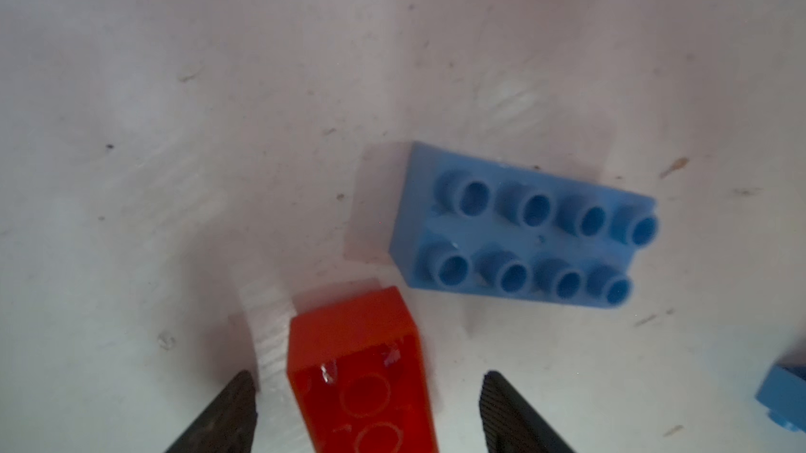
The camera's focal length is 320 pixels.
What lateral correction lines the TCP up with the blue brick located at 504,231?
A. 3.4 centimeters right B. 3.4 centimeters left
A
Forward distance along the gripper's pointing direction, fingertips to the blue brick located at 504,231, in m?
0.006 meters
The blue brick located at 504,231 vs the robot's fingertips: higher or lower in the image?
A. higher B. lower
A
